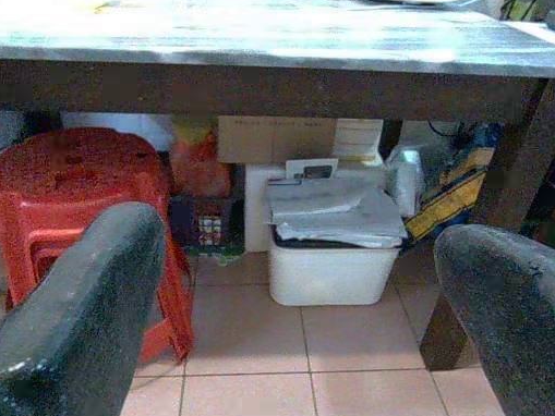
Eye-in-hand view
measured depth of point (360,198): 109 cm.
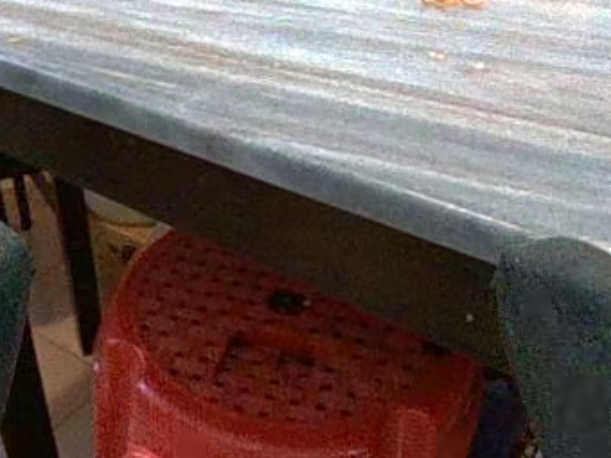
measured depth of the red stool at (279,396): 51 cm.
